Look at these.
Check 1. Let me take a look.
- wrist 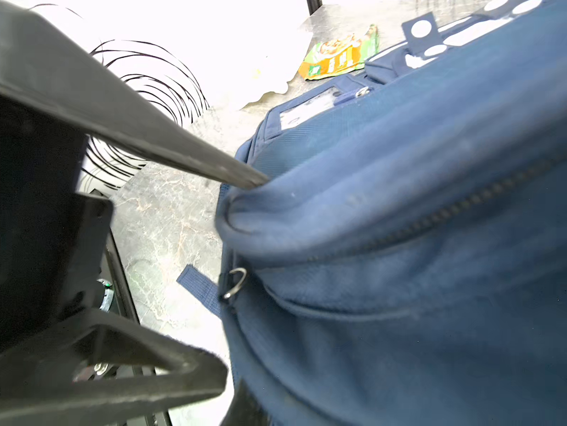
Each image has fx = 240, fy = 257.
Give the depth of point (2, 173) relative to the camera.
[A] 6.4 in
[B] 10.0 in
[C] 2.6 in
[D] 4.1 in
[C]
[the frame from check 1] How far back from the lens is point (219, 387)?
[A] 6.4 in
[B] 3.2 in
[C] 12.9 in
[B]
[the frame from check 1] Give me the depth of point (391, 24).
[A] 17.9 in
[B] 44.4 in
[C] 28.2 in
[A]
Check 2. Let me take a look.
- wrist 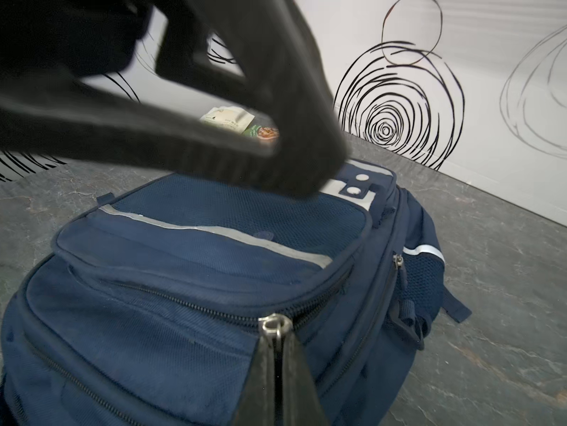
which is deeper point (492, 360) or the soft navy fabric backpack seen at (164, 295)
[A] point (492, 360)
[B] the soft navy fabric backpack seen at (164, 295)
[A]
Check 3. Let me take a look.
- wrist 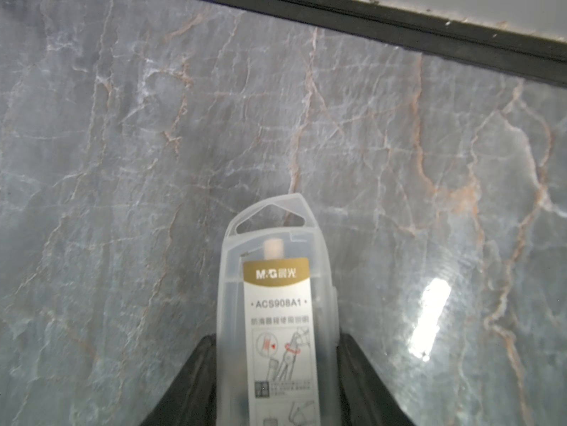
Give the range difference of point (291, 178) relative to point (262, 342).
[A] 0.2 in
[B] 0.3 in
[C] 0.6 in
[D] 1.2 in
[D]
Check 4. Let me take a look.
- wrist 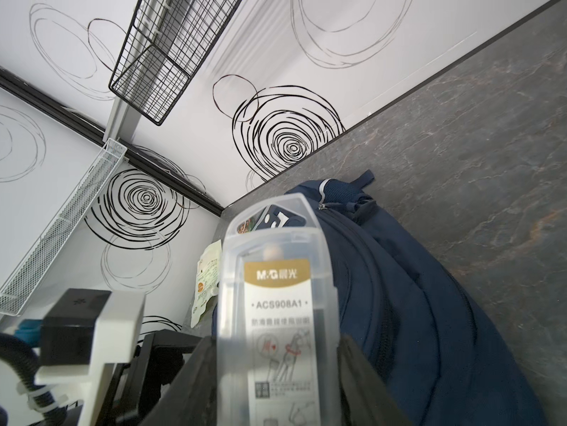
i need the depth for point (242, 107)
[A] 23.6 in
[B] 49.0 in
[A]
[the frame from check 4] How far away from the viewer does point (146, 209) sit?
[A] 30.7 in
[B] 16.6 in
[A]
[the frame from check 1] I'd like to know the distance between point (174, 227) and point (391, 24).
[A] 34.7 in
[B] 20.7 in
[B]
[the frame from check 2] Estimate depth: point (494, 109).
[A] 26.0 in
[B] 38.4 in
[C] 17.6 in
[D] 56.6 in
[C]
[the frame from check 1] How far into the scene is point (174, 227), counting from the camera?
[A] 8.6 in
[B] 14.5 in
[B]
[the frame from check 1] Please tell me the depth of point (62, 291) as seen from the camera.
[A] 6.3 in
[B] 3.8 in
[B]
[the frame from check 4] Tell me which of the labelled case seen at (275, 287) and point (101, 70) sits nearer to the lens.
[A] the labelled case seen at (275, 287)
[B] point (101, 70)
[A]
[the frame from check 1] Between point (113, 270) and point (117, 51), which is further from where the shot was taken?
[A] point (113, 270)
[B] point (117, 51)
[B]
